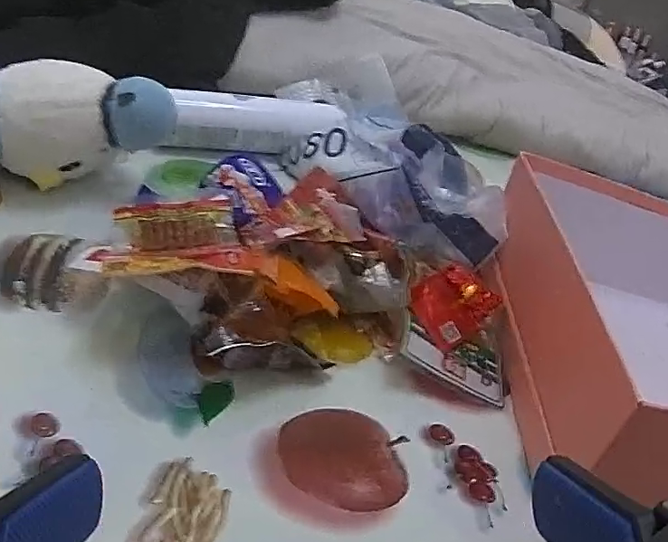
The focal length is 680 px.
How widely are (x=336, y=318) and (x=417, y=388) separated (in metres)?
0.087

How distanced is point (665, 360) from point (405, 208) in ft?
0.996

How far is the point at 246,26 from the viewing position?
0.809 meters

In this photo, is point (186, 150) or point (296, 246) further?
point (186, 150)

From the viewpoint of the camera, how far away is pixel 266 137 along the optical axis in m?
0.678

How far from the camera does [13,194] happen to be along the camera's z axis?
0.537m

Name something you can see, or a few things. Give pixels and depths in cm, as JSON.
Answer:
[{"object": "white tube", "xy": [249, 109], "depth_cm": 66.9}, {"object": "plush penguin", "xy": [4, 122], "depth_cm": 48.9}]

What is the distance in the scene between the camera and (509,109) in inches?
35.46

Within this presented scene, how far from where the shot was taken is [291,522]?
36.0 cm

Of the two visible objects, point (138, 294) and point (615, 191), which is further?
point (615, 191)

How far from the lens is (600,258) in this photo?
0.675 m

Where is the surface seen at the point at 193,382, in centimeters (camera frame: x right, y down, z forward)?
(-9.1, 7.2, 43.1)

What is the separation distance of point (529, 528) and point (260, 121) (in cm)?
46.0

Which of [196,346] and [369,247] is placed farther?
[369,247]

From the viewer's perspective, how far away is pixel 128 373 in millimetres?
418

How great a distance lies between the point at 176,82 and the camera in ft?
2.423

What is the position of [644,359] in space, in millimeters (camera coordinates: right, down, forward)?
(301, 83, 605)

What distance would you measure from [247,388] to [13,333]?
16.3 cm
